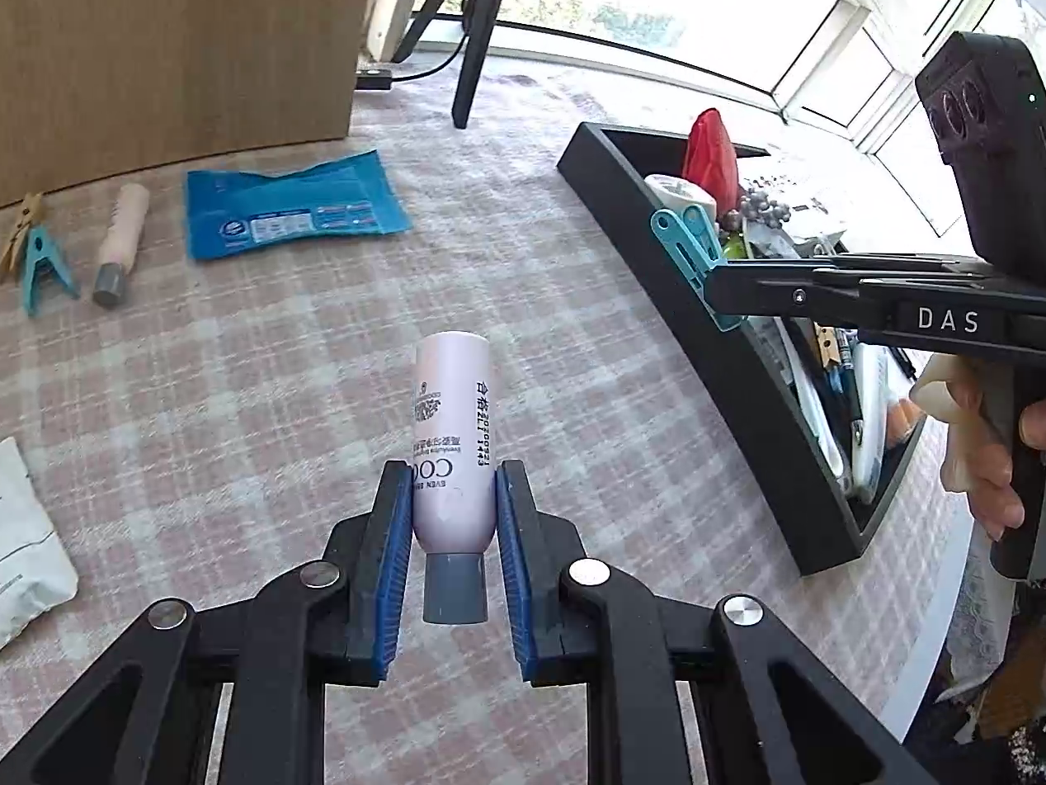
What does the pale pink tube at (x=454, y=436) measure across? Report lengths in centimeters. Roughly is fine. Write numbers in words.
Answer: Two centimetres
How far into the scene is the black tripod at (x=477, y=7), counting from the camera? Report lengths in centimeters. Roughly is fine. Write numbers in words.
Answer: Thirty-one centimetres
How far does the camera sit from the blue packet at (x=291, y=205)? Report lengths in centimeters. Roughly is fine. Write numbers in words.
Answer: Twenty-seven centimetres
